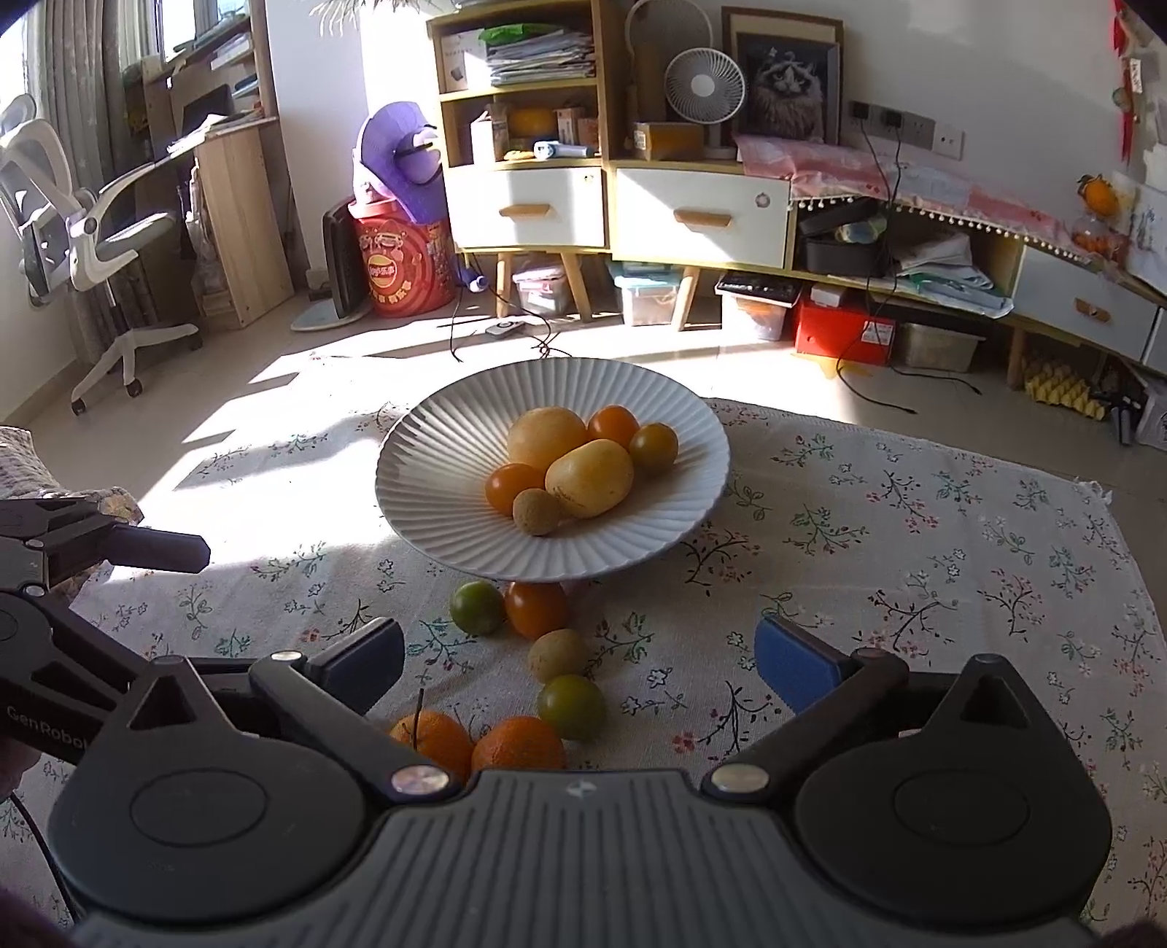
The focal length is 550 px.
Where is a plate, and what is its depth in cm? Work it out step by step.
Position in the image: (439, 456)
Opposite edges: (376, 469), (728, 469)
Span in the image = 728 − 376 = 352 px
Actual span ≈ 20.0 cm
Distance from the camera = focal length × actual span / span in the image = 550 × 20.0 / 352 = 31.2 cm
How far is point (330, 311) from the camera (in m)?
1.444
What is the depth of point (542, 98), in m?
1.020
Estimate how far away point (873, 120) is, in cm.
88.7
